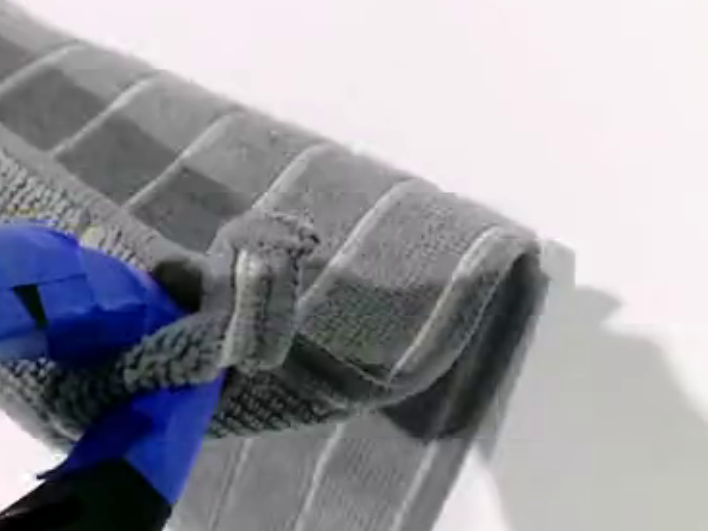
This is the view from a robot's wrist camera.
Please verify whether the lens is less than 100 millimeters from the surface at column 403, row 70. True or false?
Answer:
false
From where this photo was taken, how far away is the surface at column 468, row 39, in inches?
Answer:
Maybe 7.1 inches.
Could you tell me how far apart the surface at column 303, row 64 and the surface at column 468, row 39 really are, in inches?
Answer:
Approximately 1.5 inches.
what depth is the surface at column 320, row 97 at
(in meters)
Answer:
I'd say 0.196 meters.
